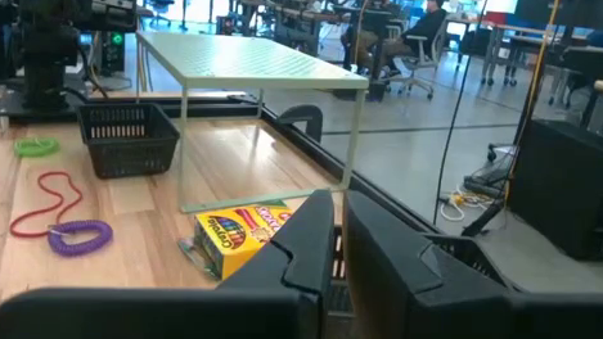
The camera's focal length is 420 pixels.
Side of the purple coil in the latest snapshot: left.
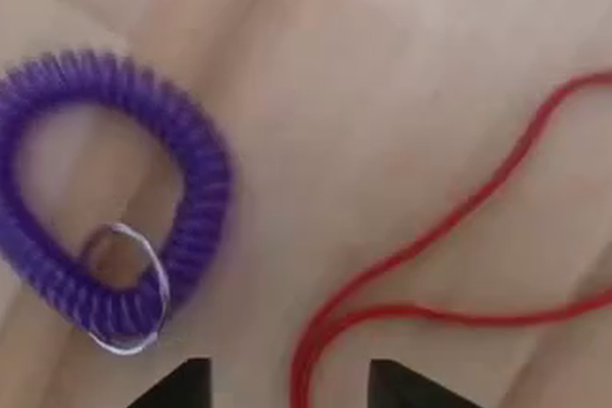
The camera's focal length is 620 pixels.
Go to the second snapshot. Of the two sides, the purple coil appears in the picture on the left.
